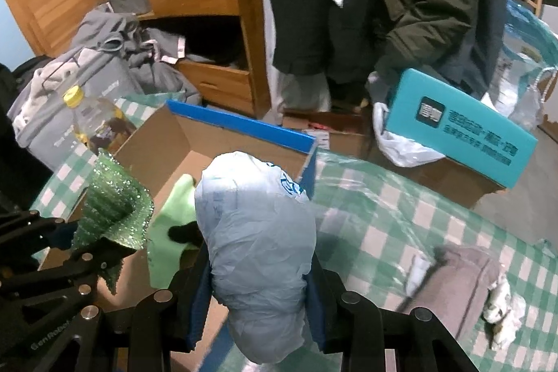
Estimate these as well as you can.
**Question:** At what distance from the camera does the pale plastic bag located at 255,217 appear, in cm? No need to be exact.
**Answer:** 9

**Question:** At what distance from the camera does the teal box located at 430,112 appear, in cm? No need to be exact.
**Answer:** 36

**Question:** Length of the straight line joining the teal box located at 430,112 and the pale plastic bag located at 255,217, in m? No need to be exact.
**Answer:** 0.45

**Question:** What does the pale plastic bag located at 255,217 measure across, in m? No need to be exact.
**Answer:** 0.04

